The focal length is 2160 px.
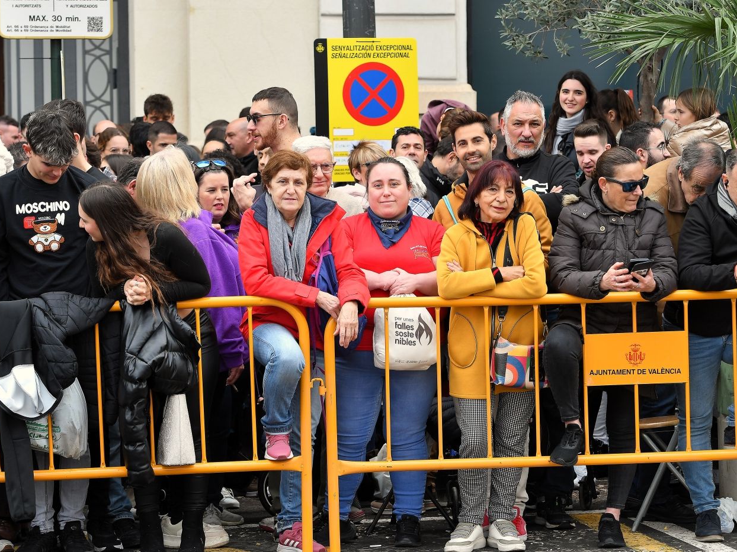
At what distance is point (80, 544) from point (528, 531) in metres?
2.64

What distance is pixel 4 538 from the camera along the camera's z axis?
11.7 meters

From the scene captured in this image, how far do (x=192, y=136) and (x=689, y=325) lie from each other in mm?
12308

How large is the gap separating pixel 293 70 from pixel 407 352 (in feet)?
41.2

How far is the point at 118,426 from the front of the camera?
1076 cm

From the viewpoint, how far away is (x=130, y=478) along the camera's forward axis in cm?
1055

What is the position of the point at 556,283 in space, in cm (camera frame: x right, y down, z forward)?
(99, 4, 1141)

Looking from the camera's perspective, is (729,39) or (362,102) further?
(362,102)

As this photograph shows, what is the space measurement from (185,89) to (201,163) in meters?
10.9

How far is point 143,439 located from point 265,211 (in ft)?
4.86

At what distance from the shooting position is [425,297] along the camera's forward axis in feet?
36.1

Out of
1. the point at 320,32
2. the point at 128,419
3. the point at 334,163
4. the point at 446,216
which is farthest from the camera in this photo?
the point at 320,32

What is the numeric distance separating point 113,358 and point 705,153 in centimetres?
370

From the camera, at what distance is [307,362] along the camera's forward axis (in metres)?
10.9

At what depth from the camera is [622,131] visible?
1527 cm

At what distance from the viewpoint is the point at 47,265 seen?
1120cm

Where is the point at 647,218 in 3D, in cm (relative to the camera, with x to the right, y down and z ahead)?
(149, -31, 1156)

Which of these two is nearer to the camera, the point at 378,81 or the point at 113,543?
the point at 113,543

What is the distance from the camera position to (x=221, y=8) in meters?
23.2

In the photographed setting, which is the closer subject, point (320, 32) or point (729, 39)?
point (729, 39)

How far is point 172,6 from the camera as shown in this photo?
23571 mm

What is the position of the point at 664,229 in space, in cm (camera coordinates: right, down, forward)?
(158, -25, 1157)

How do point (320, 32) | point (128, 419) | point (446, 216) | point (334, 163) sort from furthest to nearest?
point (320, 32)
point (334, 163)
point (446, 216)
point (128, 419)
